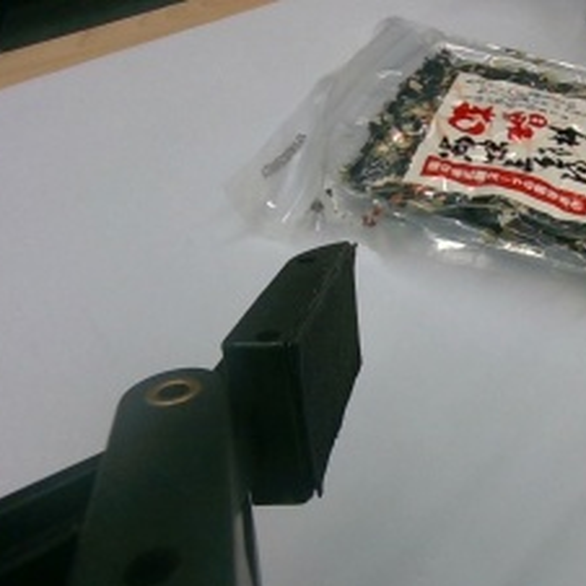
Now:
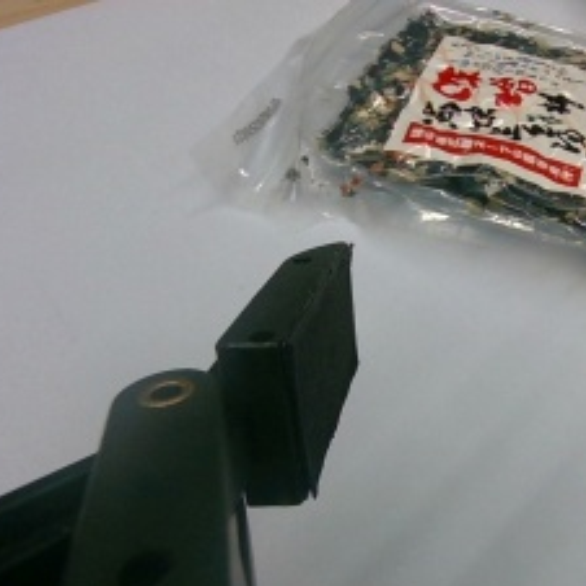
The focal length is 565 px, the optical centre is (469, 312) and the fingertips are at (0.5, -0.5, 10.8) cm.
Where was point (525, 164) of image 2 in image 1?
[536, 195]
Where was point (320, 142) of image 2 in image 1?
[343, 176]
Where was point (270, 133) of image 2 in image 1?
[296, 167]
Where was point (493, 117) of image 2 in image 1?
[506, 150]
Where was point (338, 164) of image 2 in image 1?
[359, 196]
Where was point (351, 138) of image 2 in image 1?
[371, 171]
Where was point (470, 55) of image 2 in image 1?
[484, 91]
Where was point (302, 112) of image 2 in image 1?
[325, 147]
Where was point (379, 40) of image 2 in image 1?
[397, 78]
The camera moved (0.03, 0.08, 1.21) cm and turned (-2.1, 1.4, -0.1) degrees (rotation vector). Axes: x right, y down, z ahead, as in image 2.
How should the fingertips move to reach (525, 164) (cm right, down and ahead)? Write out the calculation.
Match in image 1: (536, 195)
Lens distortion: small, but there's too little parallax to triangulate reliably
Depth ≈ 23.5 cm
Right of the camera = (x - centre x) × depth / focal length = (525 - 469) × 23.5 / 565 = 2.3 cm
Down from the camera = (y - centre y) × depth / focal length = (164 - 312) × 23.5 / 565 = -6.2 cm
Offset = (right, down, depth) - fingertips = (2.3, -6.2, 23.5) - (0.5, -0.5, 10.8) = (1.8, -5.7, 12.7) cm
Between the fingers? no
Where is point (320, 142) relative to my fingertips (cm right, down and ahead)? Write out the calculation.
Match in image 1: (343, 176)
Lens distortion: small, but there's too little parallax to triangulate reliably
Depth ≈ 23.8 cm
Right of the camera = (x - centre x) × depth / focal length = (320 - 469) × 23.8 / 565 = -6.3 cm
Down from the camera = (y - centre y) × depth / focal length = (142 - 312) × 23.8 / 565 = -7.2 cm
Offset = (right, down, depth) - fingertips = (-6.3, -7.2, 23.8) - (0.5, -0.5, 10.8) = (-6.8, -6.7, 13.0) cm
Between the fingers? no
